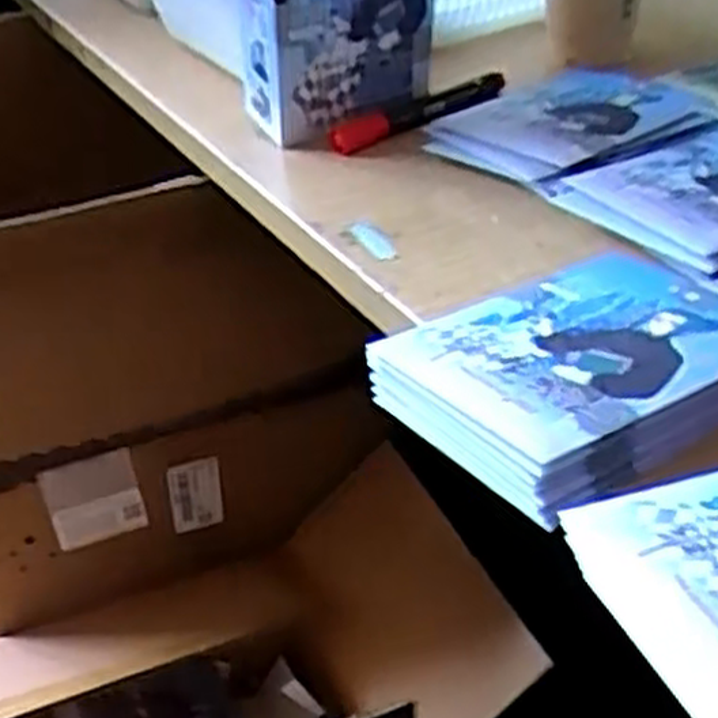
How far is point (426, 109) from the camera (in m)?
0.669
